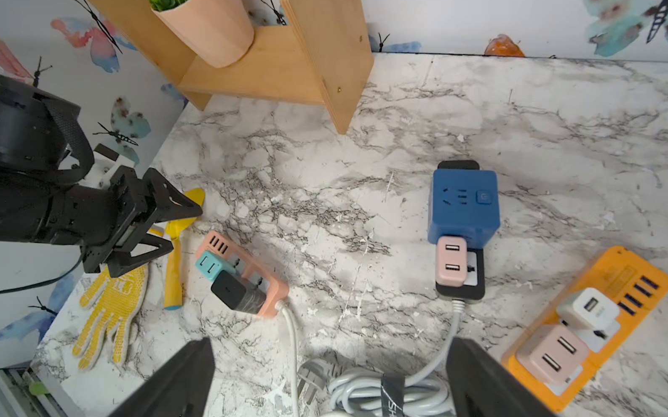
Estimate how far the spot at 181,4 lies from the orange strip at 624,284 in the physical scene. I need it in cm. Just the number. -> 63.1
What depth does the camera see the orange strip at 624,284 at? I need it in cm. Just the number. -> 27.9
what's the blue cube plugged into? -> a black and white power strip
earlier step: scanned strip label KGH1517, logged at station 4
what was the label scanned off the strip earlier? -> the scanned strip label was KGH1517.
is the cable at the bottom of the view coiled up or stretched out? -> coiled up
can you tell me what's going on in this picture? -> a robot gripper is over a marble-patterned table with a few power strips holding colorful cube plugs, plus a yellow and white glove, a yellow-handled tool, a bundled cable and a wooden shelf with a pink pot.
